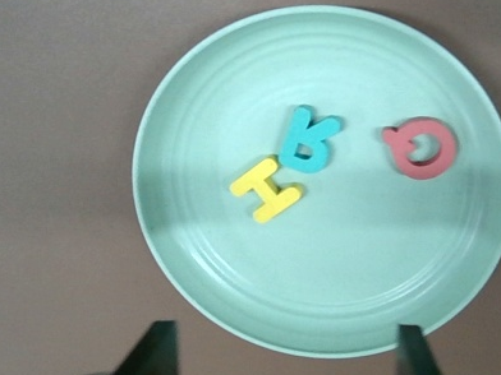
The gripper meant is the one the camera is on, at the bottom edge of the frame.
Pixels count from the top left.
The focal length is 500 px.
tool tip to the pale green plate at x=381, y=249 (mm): 132
